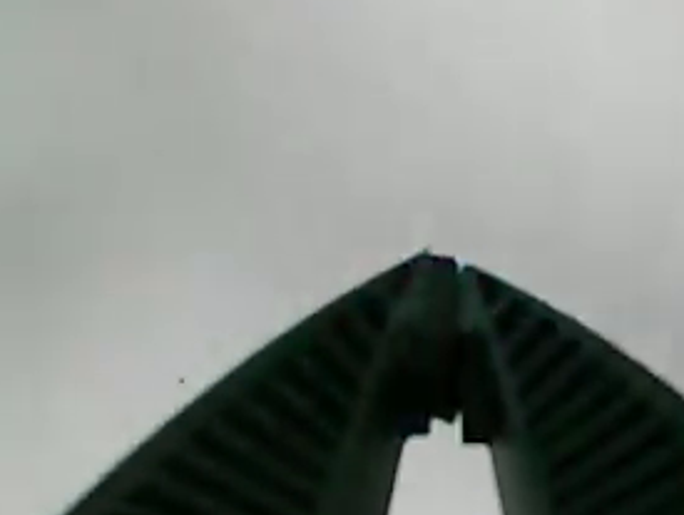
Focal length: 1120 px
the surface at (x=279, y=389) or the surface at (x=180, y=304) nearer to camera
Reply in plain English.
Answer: Looking at the surface at (x=279, y=389) and the surface at (x=180, y=304), the camera sits closer to the surface at (x=279, y=389).
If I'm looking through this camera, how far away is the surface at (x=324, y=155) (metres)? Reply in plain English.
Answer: From where the picture was taken, the surface at (x=324, y=155) is about 0.218 metres away.
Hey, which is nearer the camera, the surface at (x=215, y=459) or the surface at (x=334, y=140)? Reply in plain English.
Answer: In the depth comparison of the surface at (x=215, y=459) and the surface at (x=334, y=140), the closer one is the surface at (x=215, y=459).
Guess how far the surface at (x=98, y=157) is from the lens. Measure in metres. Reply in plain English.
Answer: The picture puts the surface at (x=98, y=157) at a depth of 0.224 metres.
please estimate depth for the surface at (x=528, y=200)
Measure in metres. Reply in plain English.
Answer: Measured from the camera, the surface at (x=528, y=200) is 0.217 metres away.
